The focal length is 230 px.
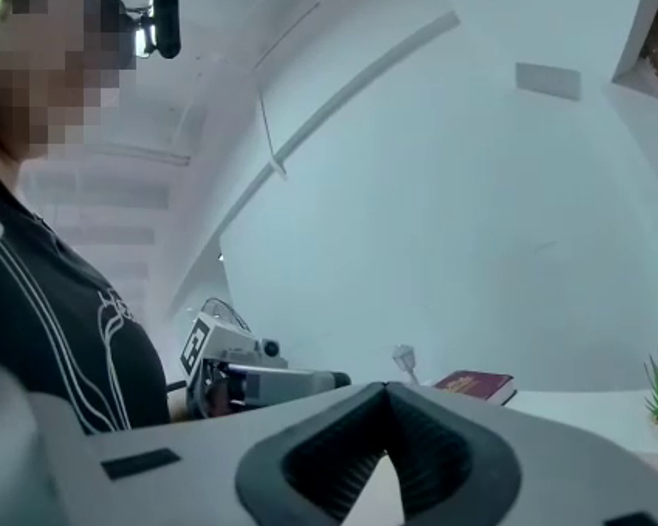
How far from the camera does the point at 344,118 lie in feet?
3.54

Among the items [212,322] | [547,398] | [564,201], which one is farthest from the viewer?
[564,201]

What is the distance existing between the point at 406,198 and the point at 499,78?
0.60 m

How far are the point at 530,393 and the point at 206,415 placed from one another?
594 millimetres

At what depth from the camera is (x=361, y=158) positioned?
3.307ft

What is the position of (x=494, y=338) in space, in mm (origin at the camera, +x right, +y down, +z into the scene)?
(547, 265, 642)

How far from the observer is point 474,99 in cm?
64.5

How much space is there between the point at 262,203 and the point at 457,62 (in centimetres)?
135.2

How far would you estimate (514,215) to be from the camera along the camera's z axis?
0.59m

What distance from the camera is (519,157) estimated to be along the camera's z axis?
56.0cm

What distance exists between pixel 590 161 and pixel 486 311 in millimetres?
614

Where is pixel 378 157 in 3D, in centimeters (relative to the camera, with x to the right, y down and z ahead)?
(19.9, -46.2, 94.6)

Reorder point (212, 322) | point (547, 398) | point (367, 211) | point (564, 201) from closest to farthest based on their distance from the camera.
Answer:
point (212, 322), point (547, 398), point (564, 201), point (367, 211)

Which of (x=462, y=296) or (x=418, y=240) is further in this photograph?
(x=418, y=240)

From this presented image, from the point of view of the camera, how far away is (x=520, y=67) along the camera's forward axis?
17.13 inches

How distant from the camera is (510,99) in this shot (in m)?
0.56

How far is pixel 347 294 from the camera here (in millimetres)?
1086

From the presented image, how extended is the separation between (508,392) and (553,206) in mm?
573

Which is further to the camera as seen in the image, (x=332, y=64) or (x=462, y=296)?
(x=332, y=64)

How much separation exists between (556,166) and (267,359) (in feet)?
2.94

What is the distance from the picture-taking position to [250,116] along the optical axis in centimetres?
163.5

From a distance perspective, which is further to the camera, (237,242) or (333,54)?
(237,242)

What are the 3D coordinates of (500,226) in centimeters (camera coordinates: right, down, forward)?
(55.2, -12.2, 62.2)
